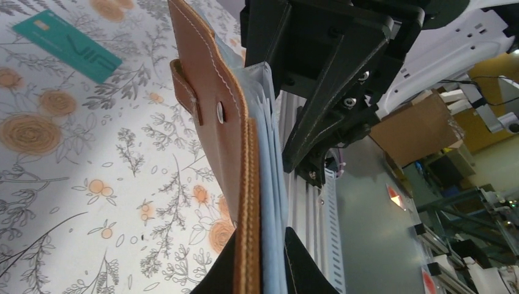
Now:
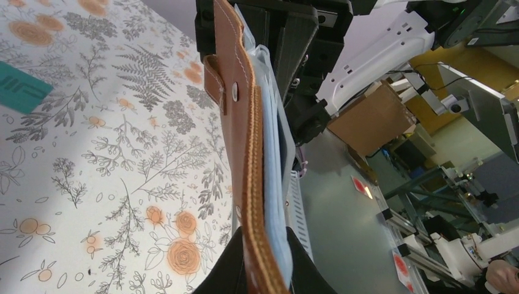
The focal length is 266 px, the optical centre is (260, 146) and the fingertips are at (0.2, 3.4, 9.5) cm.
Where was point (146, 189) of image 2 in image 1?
[195, 168]
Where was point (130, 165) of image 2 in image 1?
[182, 143]
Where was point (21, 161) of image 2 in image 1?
[92, 126]
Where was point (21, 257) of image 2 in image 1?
[89, 213]
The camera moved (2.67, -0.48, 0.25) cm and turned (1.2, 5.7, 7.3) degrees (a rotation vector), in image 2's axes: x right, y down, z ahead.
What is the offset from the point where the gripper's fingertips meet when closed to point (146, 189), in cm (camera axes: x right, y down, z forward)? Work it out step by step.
Match in image 1: (195, 168)
Lens distortion: small
Without the rotation = (195, 168) rotated by (-1.2, -5.7, -7.3) degrees = (170, 184)
Parallax in x = 170 - 146 = 24 px
Pixels from centre = 170 - 260 = -90 px
Depth = (focal length · move right - pixels from centre · move ahead) / parallax = (266 · 2.67 - (-90) · 0.25) / 24 = (710.22 - (-22.5)) / 24 = 732.72 / 24 = 30.5 cm
Right of the camera = (x - centre x) · depth / focal length = (146 - 260) · 30.5 / 266 = -13.1 cm
Down from the camera = (y - centre y) · depth / focal length = (189 - 146) · 30.5 / 266 = 4.9 cm
From the fingertips = (right, down, depth) - fingertips = (-13.1, 4.9, 30.5) - (0.2, 3.4, 9.5) = (-13.3, 1.5, 21.0) cm
Between the fingers? no
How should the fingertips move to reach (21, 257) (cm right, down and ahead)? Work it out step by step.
Match in image 1: (89, 213)
Lens distortion: small
Without the rotation = (89, 213) rotated by (-1.2, -5.7, -7.3) degrees = (59, 249)
Parallax in x = 59 - 21 = 38 px
Pixels from centre = 59 - 260 = -201 px
Depth = (focal length · move right - pixels from centre · move ahead) / parallax = (266 · 2.67 - (-201) · 0.25) / 38 = (710.22 - (-50.25)) / 38 = 760.47 / 38 = 20.0 cm
Right of the camera ≈ -18.2 cm
Down from the camera ≈ 8.5 cm
From the fingertips = (right, down, depth) - fingertips = (-18.2, 8.5, 20.0) - (0.2, 3.4, 9.5) = (-18.4, 5.1, 10.5) cm
Between the fingers? no
